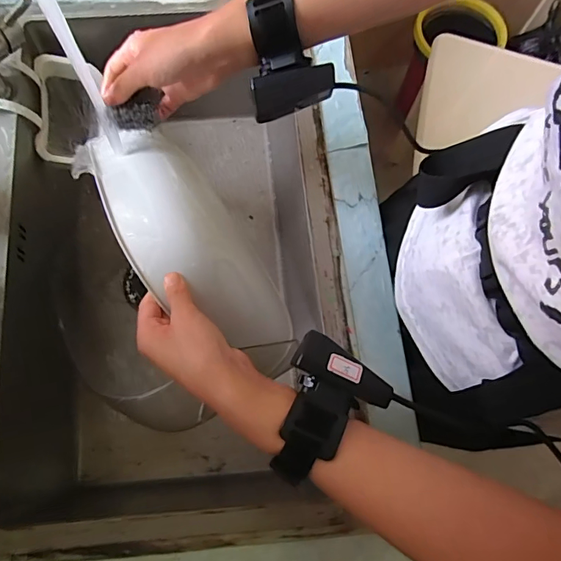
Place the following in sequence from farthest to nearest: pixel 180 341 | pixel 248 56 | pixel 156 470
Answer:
pixel 156 470 → pixel 248 56 → pixel 180 341

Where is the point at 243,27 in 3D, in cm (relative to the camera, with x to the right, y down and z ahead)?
(-3.0, -19.8, 35.3)

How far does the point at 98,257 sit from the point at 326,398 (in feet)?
1.66

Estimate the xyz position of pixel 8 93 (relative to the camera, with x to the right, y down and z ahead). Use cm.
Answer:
(-35.4, -24.2, 55.0)

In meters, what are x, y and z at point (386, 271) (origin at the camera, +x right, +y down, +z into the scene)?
(0.121, -0.009, 0.507)

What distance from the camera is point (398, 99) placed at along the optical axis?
5.055ft

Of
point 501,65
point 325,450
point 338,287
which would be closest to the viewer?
point 325,450

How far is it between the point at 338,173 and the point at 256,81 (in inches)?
8.15

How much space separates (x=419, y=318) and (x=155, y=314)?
24.1 cm

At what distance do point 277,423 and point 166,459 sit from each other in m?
0.41

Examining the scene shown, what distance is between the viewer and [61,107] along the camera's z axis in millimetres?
645

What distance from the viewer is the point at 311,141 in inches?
21.71

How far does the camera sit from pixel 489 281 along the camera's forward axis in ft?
1.07

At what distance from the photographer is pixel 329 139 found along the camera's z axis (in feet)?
1.85

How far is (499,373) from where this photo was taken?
341mm

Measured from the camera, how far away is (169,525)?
15.31 inches

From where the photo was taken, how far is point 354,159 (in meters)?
0.56

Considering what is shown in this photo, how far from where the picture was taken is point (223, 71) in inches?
14.69

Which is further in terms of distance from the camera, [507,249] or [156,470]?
[156,470]

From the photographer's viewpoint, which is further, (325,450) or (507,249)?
(507,249)

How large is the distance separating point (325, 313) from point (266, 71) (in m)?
0.25

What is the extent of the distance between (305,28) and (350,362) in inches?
10.59

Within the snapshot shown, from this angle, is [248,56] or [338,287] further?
[338,287]
